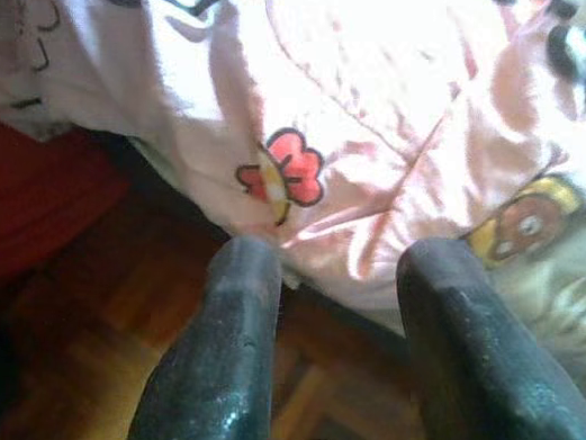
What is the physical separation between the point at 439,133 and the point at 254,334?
11.11 inches

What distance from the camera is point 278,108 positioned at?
0.34 metres

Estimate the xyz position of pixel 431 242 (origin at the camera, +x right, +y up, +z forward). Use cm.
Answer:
(2.9, -0.5, 9.5)

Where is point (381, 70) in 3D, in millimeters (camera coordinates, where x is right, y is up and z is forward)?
(67, 113, 348)

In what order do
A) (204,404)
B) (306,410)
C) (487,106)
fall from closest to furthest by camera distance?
1. (204,404)
2. (487,106)
3. (306,410)

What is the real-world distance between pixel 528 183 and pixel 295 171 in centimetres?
15.4

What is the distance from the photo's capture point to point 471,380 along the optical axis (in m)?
0.06

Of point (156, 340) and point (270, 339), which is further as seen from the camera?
point (156, 340)

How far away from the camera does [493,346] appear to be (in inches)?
2.39

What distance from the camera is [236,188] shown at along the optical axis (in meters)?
0.37

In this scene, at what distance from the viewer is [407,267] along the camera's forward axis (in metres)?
0.10

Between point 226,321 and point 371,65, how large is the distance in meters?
0.32

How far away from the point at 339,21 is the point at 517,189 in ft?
0.62

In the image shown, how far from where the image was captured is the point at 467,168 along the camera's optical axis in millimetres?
293

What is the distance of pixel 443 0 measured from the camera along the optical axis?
375mm

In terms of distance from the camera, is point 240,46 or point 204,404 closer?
point 204,404

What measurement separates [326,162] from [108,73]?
0.655 ft

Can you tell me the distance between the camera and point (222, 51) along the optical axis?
0.35 m

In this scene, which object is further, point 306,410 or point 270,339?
point 306,410

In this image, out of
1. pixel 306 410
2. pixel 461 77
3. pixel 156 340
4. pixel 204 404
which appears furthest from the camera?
pixel 156 340

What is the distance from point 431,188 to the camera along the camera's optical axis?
29.7 cm

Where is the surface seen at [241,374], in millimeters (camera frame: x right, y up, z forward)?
(-7, -20, 59)

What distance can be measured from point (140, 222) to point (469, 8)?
65.2 centimetres
